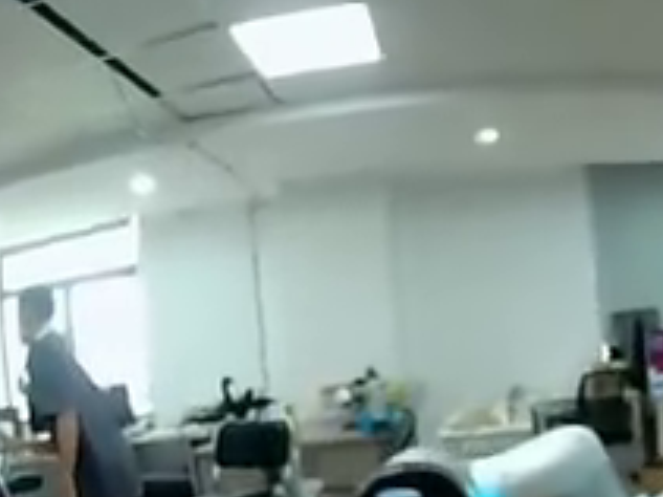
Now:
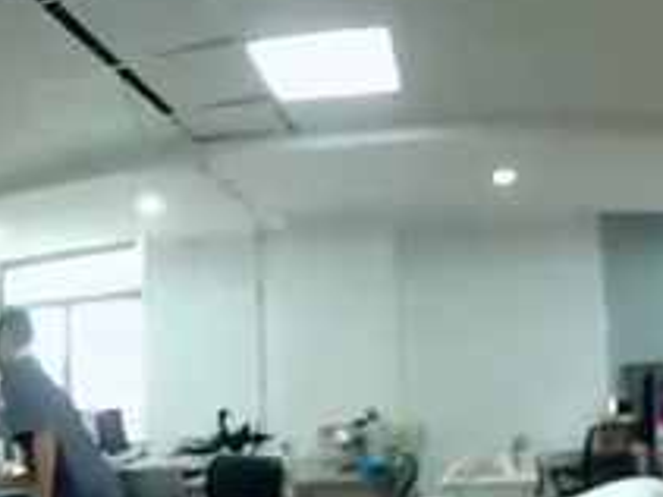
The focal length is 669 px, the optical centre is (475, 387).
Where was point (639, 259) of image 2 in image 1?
[627, 208]
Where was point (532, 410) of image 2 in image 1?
[526, 360]
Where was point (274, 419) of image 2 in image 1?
[276, 384]
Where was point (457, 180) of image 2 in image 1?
[442, 142]
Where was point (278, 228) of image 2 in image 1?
[269, 197]
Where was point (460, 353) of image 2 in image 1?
[453, 309]
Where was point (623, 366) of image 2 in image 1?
[614, 313]
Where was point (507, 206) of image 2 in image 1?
[493, 163]
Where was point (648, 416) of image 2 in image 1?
[640, 362]
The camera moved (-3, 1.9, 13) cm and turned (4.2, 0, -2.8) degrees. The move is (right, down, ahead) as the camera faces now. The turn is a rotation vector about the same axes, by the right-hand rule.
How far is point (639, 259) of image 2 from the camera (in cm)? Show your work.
Match in image 1: (627, 208)
Lens distortion: too large to triangulate
Depth ≈ 511.2 cm
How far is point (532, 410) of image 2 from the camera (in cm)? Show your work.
Match in image 1: (526, 360)
Lens distortion: small
Without the rotation = (526, 360) rotated by (-4.2, 0, 2.8) degrees = (526, 412)
Parallax in x = 526 - 532 = -6 px, too small to triangulate
Depth ≈ 497.3 cm
